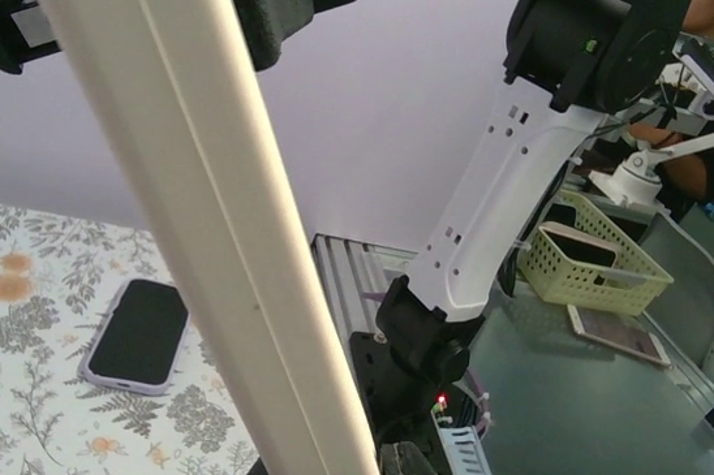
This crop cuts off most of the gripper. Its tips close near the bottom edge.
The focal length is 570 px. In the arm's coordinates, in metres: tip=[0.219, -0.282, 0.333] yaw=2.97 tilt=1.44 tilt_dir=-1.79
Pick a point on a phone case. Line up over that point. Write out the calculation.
Phone case: at (145, 388)
Spot straight below the gripper: below the image
Error right in the image ≈ -0.086 m
Error up in the image ≈ 0.301 m
Image right, in the arm's axes = (cos(yaw), sin(yaw)) = (cos(2.97), sin(2.97)) = (-0.985, 0.171)
Image up, in the arm's axes = (-sin(yaw), cos(yaw)) = (-0.171, -0.985)
Move = error right × image right + error up × image up = -0.086 × (-0.985, 0.171) + 0.301 × (-0.171, -0.985) = (0.033, -0.311) m
Target = tip + move = (0.219, -0.282) + (0.033, -0.311) = (0.252, -0.593) m
Distance to move = √(0.033² + (-0.311)²) = 0.313 m
Already lined up (within 0.02 m)? 0.313 ≥ 0.02, so no
